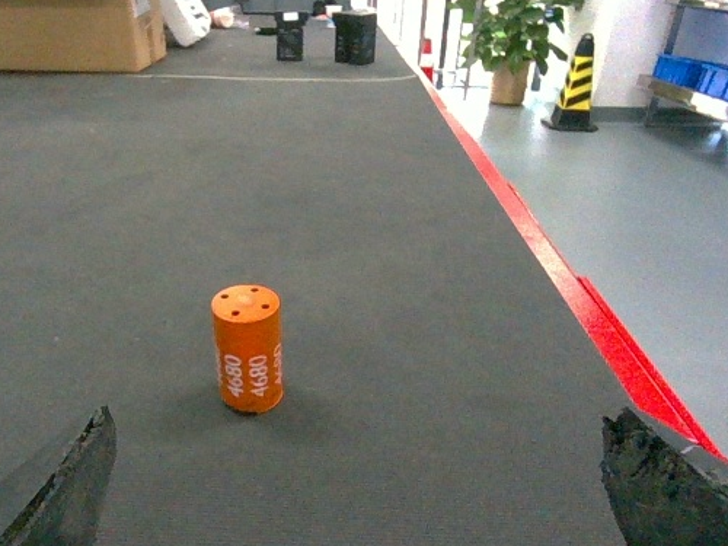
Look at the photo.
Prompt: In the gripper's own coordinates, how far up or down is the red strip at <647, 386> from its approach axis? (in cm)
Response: 21.6 centimetres down.

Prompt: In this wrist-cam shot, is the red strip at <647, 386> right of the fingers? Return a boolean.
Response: True

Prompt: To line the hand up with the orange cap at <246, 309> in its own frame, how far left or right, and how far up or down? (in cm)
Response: 4.6 centimetres to the left and 13.7 centimetres down.

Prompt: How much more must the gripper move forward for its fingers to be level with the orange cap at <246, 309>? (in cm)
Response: 22.9 centimetres.

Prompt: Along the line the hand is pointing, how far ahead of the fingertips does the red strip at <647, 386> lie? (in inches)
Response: 9.8 inches.

